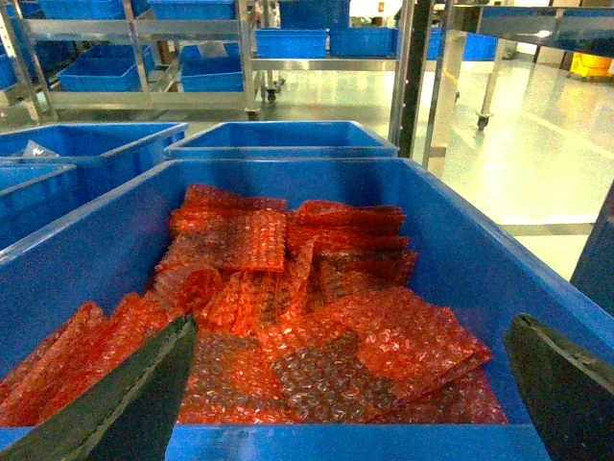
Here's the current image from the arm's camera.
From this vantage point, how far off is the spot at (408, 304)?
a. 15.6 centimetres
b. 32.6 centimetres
b

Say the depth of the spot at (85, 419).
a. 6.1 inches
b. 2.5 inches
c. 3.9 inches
b

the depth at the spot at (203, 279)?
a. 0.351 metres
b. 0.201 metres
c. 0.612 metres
a

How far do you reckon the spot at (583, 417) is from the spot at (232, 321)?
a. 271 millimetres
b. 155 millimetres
a

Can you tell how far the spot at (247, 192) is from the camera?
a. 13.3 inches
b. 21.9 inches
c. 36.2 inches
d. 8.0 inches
b

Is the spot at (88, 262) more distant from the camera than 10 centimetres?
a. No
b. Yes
b

